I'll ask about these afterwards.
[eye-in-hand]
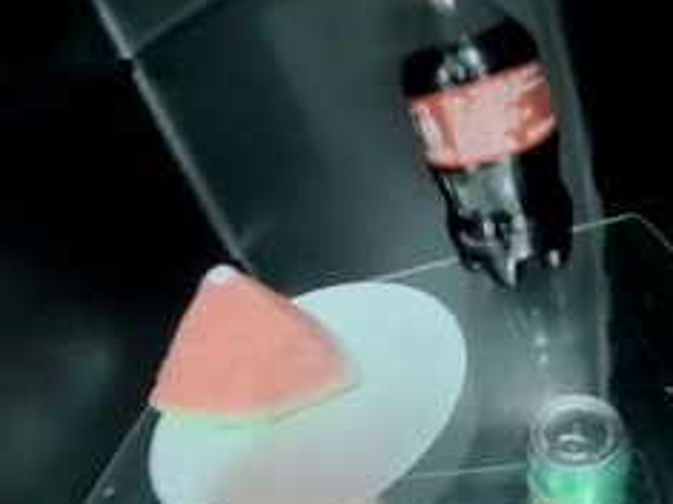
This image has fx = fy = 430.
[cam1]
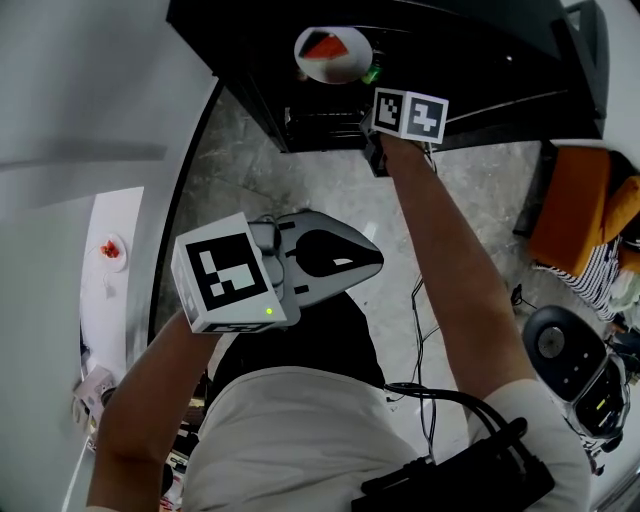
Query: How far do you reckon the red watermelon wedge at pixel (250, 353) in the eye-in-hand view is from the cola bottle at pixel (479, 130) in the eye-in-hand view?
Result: The red watermelon wedge at pixel (250, 353) in the eye-in-hand view and the cola bottle at pixel (479, 130) in the eye-in-hand view are 132mm apart.
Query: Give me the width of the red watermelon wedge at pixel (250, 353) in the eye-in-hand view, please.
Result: For the red watermelon wedge at pixel (250, 353) in the eye-in-hand view, the width is 70mm.
